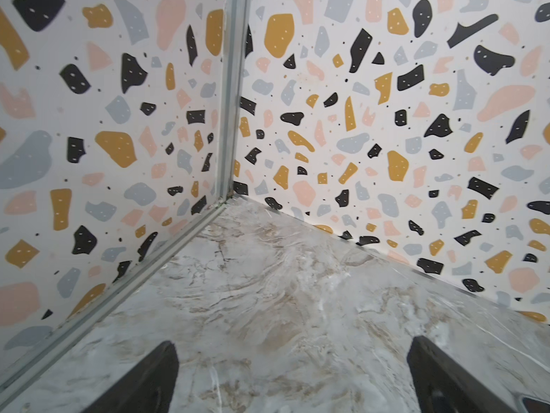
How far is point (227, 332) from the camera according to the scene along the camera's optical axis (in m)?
0.33

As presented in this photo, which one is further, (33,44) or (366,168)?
(366,168)

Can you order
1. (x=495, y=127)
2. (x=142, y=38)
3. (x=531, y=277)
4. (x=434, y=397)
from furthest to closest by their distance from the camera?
(x=531, y=277) > (x=495, y=127) > (x=142, y=38) > (x=434, y=397)

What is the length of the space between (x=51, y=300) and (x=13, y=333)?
42 millimetres

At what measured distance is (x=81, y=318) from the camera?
13.52 inches

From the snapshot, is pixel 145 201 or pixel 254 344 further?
pixel 145 201

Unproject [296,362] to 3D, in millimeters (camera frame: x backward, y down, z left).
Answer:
(-310, 198, -30)

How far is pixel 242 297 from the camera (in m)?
0.38

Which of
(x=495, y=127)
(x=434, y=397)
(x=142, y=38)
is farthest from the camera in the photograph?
(x=495, y=127)

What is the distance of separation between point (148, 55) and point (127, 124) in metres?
0.09

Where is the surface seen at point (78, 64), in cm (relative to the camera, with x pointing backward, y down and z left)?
(-28.2, -14.2, 21.0)

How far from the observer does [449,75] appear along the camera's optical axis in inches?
15.22

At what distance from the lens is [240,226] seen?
1.688ft

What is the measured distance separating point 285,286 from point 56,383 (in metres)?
0.29

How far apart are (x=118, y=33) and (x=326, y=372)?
0.47m

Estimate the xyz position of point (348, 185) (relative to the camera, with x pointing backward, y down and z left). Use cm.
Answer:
(-52.6, -4.2, -16.7)

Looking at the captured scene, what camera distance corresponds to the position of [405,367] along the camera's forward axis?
328 mm

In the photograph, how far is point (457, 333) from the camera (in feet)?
1.28

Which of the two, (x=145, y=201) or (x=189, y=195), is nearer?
(x=145, y=201)

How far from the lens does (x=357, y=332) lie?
1.182 feet

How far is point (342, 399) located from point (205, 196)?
468 mm

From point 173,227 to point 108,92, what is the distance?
0.26 metres

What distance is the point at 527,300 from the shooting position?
1.552ft
